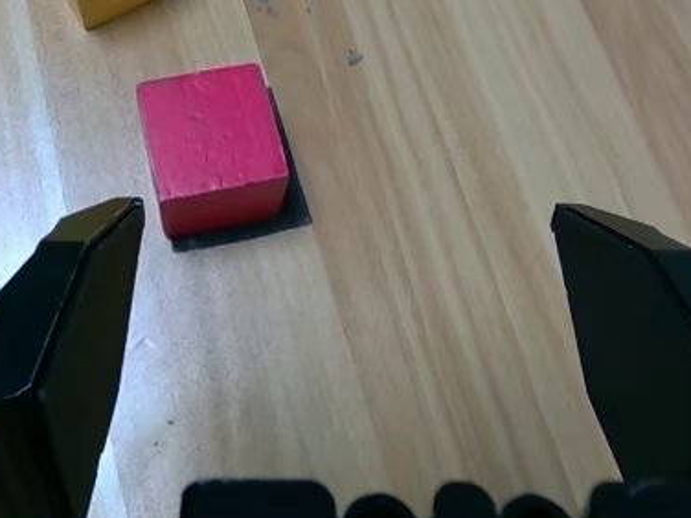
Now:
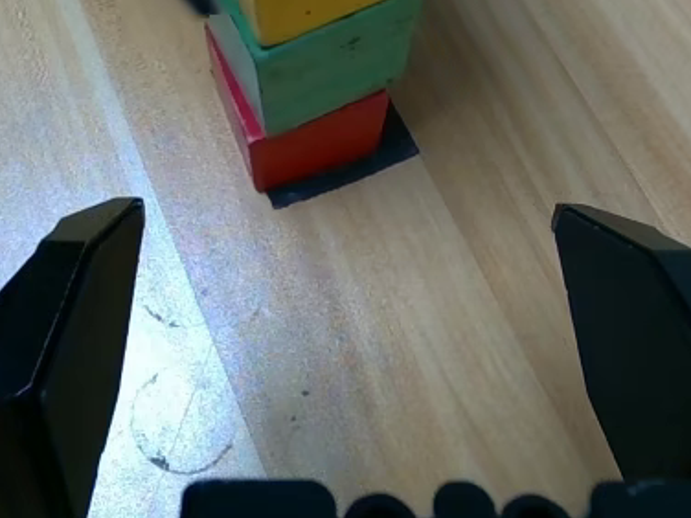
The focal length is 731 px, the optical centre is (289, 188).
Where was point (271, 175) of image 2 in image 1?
[174, 223]
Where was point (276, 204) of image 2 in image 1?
[176, 248]
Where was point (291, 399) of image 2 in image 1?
[156, 426]
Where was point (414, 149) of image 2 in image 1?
[308, 219]
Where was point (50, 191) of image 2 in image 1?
out of view
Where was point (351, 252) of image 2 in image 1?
[235, 302]
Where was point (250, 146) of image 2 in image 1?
[156, 198]
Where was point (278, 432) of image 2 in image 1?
[139, 454]
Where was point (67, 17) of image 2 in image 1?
[17, 42]
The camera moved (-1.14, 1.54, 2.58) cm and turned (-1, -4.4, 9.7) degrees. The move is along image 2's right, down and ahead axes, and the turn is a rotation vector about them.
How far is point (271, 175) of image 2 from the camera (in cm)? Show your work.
In image 1: (174, 223)
Lens distortion: small
Corrected for the turn = (174, 223) rotated by (1, 4.4, -9.7) degrees = (237, 224)
Shift in y = 224 - 175 = 49 px
Pixels from centre = 224 - 188 = 36 px
Depth = (focal length * move down - pixels from centre * move ahead) / shift = (731 * 1.54 - 36 * 2.58) / 49 = (1125.74 - 92.88) / 49 = 1032.86 / 49 = 21.1 cm
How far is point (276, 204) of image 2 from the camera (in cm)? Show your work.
In image 1: (176, 248)
Lens distortion: small
Corrected for the turn = (176, 248) rotated by (1, 4.4, -9.7) degrees = (243, 248)
Shift in y = 248 - 204 = 44 px
Pixels from centre = 248 - 188 = 60 px
Depth = (focal length * move down - pixels from centre * move ahead) / shift = (731 * 1.54 - 60 * 2.58) / 44 = (1125.74 - 154.8) / 44 = 970.94 / 44 = 22.1 cm
